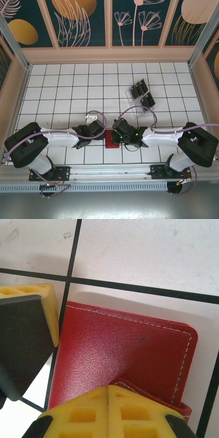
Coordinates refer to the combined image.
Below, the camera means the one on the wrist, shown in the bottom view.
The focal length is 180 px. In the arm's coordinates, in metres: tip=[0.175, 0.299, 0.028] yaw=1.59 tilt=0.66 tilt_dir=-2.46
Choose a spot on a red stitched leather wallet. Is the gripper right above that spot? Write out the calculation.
Red stitched leather wallet: at (122, 350)
Spot straight below the gripper: (121, 386)
Gap right in the image ≈ 0.005 m
Gap up in the image ≈ 0.023 m
Image right, in the arm's axes = (cos(yaw), sin(yaw)) = (cos(1.59), sin(1.59)) = (-0.019, 1.000)
Image up, in the arm's axes = (-sin(yaw), cos(yaw)) = (-1.000, -0.019)
Move = gap right × image right + gap up × image up = 0.005 × (-0.019, 1.000) + 0.023 × (-1.000, -0.019) = (-0.023, 0.005) m
Goal = tip + move = (0.175, 0.299) + (-0.023, 0.005) = (0.152, 0.304) m
Length of the move = √((-0.023)² + 0.005²) = 0.024 m
Lined up (within 0.02 m)? 0.024 ≥ 0.02, so no
